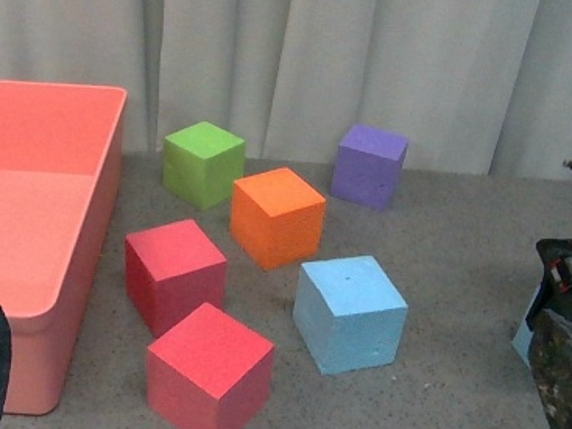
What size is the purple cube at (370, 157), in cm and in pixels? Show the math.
Real span ≈ 8.0 cm
Endpoints: (358, 202), (378, 128)
Apparent span = √((378 - 358)² + (202 - 128)²) = 77 px
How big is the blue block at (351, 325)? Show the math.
Real span ≈ 8.2 cm
Endpoints: (344, 258), (356, 368)
Apparent span = √((356 - 344)² + (368 - 258)²) = 111 px
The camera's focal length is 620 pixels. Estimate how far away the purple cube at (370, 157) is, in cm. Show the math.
Depth = focal length · real span / apparent span = 620 · 8.0 / 77 = 64.4 cm
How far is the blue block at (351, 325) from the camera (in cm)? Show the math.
Depth = focal length · real span / apparent span = 620 · 8.2 / 111 = 45.8 cm
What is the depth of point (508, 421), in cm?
43.4
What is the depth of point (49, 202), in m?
0.635
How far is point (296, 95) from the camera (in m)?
0.675
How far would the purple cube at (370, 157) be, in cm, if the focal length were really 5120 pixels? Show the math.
Depth = focal length · real span / apparent span = 5120 · 8.0 / 77 = 531.9 cm
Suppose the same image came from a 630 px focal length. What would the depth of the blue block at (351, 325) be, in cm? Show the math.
Depth = focal length · real span / apparent span = 630 · 8.2 / 111 = 46.5 cm
